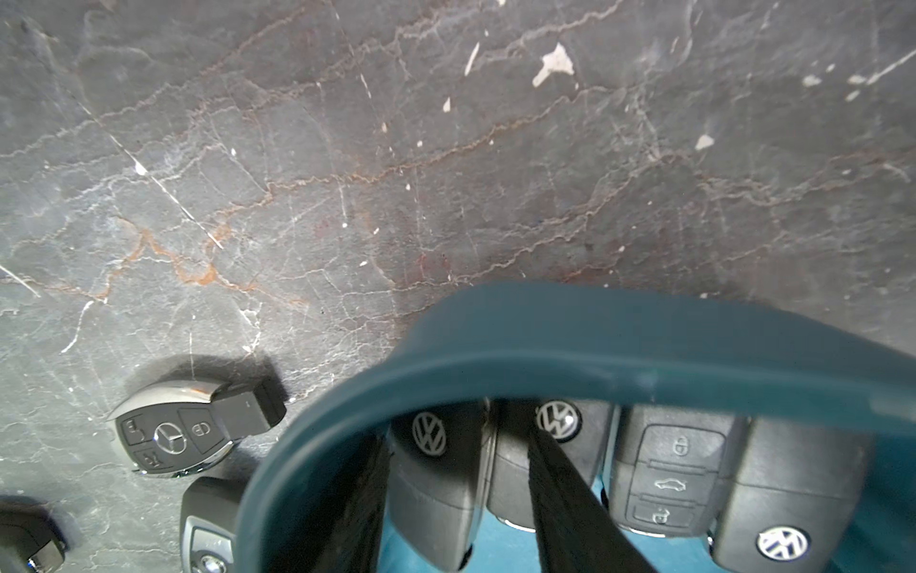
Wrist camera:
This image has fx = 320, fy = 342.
Operator: Sideways direction to move the gripper toward the chrome-edged key at (170, 440)?
Robot: left
Operator: Is the black key fob at (429, 471) on the right-hand or left-hand side of the chrome-edged key at (170, 440) in this picture?
Robot: right
Operator: fingertips past the chrome-edged key at (170, 440) after moving the gripper 0.8 centimeters forward?
Robot: no
